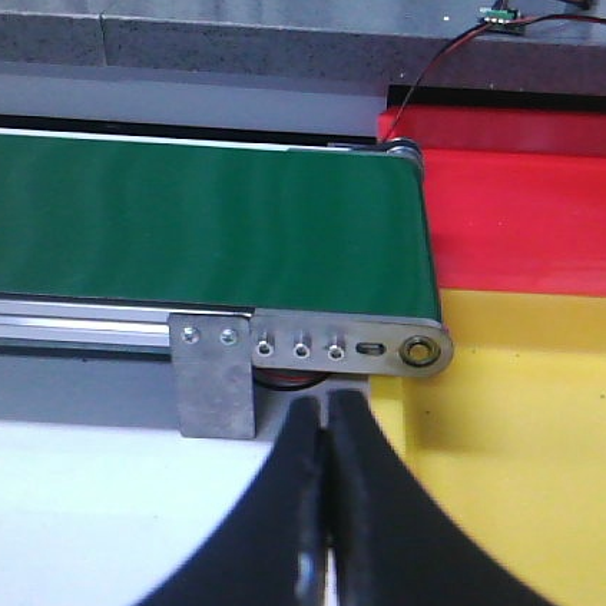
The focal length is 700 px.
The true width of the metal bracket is 3.3 cm.
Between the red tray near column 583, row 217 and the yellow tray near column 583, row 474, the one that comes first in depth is the yellow tray.
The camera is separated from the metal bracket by 30.0 cm.
